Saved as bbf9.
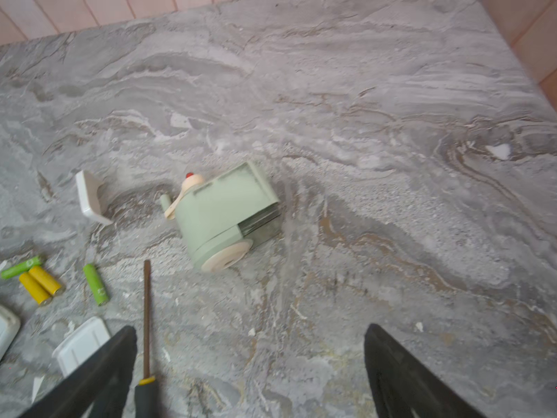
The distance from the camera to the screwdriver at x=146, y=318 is 208 millimeters.
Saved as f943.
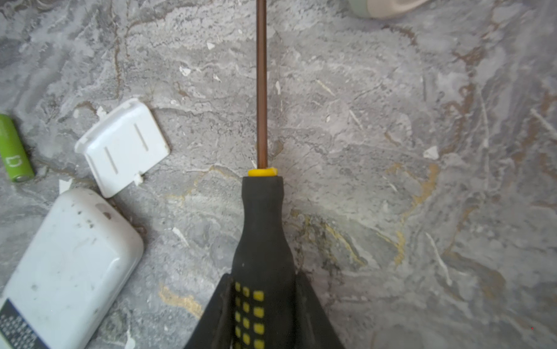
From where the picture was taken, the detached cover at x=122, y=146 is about 112 millimeters away.
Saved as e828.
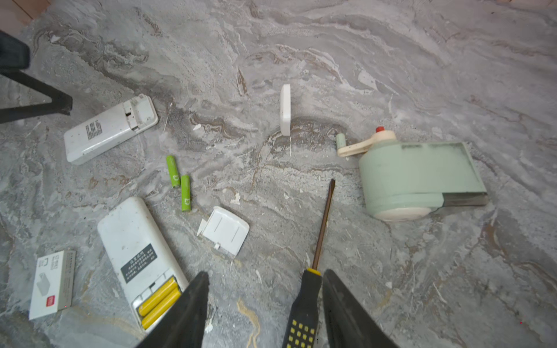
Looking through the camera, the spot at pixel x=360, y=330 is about 60 millimeters away.
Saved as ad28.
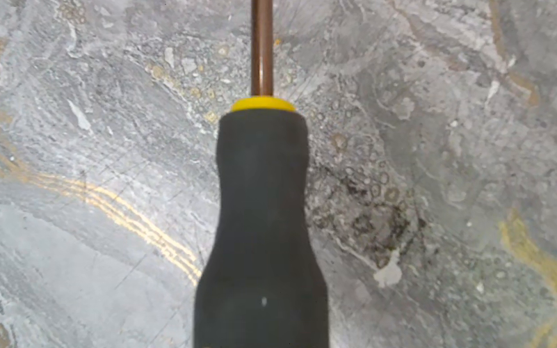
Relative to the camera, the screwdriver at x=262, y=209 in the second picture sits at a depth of 83 millimeters.
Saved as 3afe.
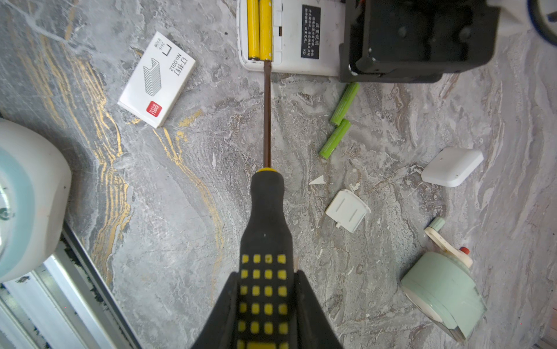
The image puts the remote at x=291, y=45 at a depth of 164 millimeters.
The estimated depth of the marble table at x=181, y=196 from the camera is 177 millimeters.
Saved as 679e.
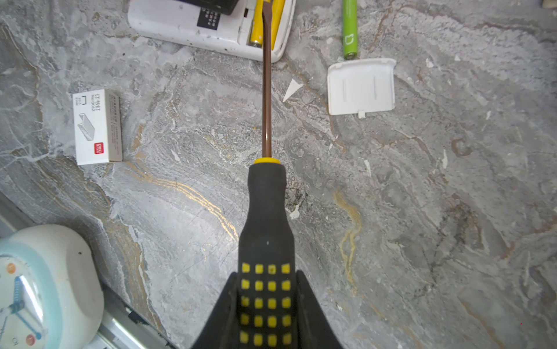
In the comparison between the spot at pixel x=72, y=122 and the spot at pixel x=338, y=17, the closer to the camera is the spot at pixel x=338, y=17.
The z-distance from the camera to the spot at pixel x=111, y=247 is 173 millimeters.
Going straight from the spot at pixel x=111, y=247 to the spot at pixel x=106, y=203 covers 37 millimeters.
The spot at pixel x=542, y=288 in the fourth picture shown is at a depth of 135 millimeters.
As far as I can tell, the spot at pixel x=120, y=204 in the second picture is 115 millimeters from the camera.
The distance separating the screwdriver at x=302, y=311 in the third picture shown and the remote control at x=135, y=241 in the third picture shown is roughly 185 millimeters.
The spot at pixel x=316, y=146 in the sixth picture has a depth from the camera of 155 millimeters.
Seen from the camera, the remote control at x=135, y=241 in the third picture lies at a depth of 214 millimeters.
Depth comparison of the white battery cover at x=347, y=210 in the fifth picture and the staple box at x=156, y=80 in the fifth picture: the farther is the white battery cover.
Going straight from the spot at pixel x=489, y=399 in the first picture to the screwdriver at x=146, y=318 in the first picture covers 285 millimeters.
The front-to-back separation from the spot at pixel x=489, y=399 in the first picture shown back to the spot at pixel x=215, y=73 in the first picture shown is 114 millimeters.
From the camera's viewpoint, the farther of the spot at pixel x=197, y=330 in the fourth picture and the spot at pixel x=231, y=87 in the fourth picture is the spot at pixel x=231, y=87 in the fourth picture.
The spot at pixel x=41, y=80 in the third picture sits 350 millimeters from the camera.
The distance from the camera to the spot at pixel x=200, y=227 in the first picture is 185 millimeters.
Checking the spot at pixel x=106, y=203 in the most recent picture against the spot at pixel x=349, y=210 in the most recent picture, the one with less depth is the spot at pixel x=349, y=210 in the most recent picture.
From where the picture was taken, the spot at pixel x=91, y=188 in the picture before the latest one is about 157 millimeters away.
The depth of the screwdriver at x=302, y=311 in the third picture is 173 millimeters.
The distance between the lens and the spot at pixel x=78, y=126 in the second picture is 117 millimeters.
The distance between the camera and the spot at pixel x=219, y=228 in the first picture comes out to 183 millimeters.
